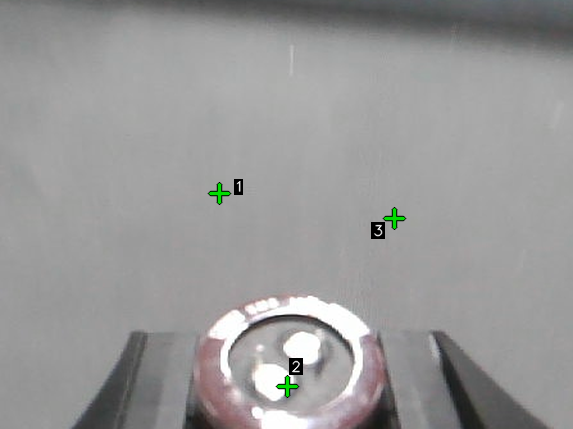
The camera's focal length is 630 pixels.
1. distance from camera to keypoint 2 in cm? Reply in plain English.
Around 9.4cm.
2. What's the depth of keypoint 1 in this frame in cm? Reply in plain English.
55.8cm, roughly.
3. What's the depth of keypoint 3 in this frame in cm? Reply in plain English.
54.0cm.
